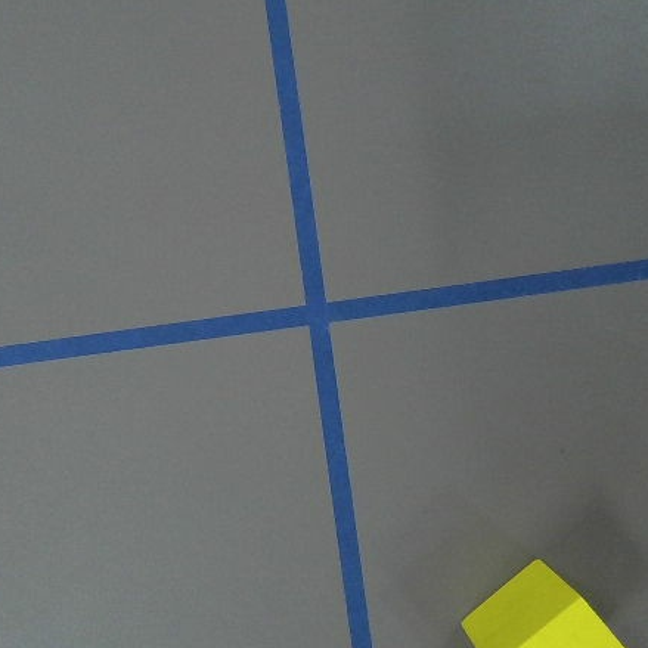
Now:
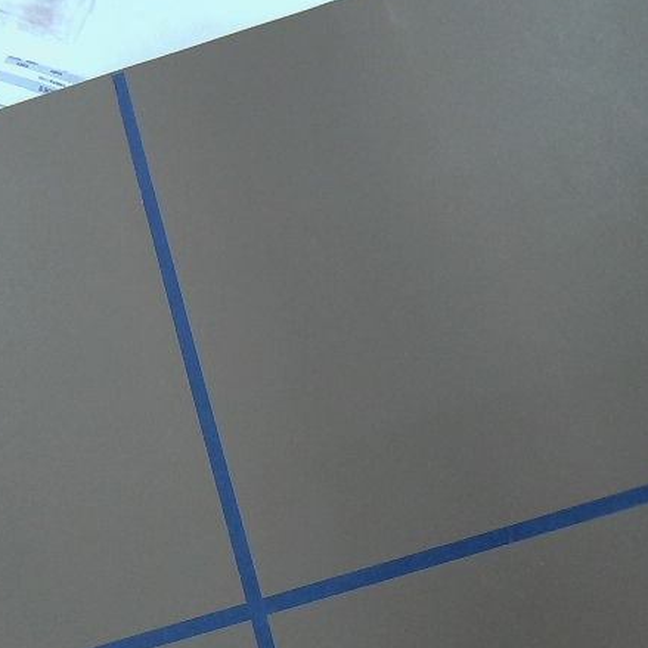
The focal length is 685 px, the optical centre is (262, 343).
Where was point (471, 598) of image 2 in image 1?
[577, 336]
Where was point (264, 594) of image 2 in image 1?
[329, 298]
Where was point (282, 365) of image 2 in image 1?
[397, 10]
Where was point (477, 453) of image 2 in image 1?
[624, 167]
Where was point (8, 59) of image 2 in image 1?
out of view
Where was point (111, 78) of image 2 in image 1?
out of view
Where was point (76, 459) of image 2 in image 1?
[102, 95]
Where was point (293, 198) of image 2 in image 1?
out of view
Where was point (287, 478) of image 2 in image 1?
[379, 162]
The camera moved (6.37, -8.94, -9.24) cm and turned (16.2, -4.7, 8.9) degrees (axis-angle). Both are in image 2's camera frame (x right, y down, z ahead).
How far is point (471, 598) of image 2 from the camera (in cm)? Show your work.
In image 1: (577, 336)
Lens distortion: small
Without the rotation = (577, 336) rotated by (-16.2, 4.7, -8.9) degrees = (669, 480)
Disparity in x = 669 - 471 = 198 px
Pixels from centre = 669 - 262 = 407 px
Depth = (focal length * move right - pixels from centre * move ahead) / disparity = (685 * 6.37 - 407 * (-9.24)) / 198 = (4363.45 - (-3760.68)) / 198 = 8124.13 / 198 = 41.0 cm
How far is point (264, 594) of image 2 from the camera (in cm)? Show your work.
In image 1: (329, 298)
Lens distortion: small
Without the rotation = (329, 298) rotated by (-16.2, 4.7, -8.9) degrees = (396, 479)
Disparity in x = 396 - 264 = 132 px
Pixels from centre = 396 - 262 = 134 px
Depth = (focal length * move right - pixels from centre * move ahead) / disparity = (685 * 6.37 - 134 * (-9.24)) / 132 = (4363.45 - (-1238.16)) / 132 = 5601.61 / 132 = 42.4 cm
